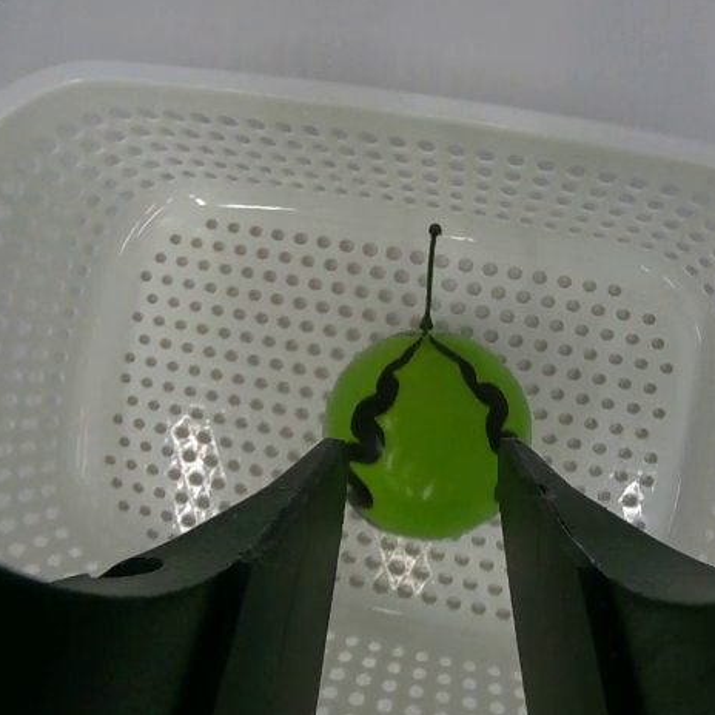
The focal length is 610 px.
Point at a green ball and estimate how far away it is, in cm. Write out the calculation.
Location: (424, 409)
Edges: (382, 527), (463, 339)
Apparent span = sqrt((463 - 382)**2 + (527 - 339)**2) = 205 px
Real span ~ 7.2 cm
Depth = focal length * real span / apparent span = 610 * 7.2 / 205 = 21.4 cm
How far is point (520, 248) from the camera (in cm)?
28.8
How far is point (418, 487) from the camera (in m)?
0.196
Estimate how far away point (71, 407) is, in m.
0.301
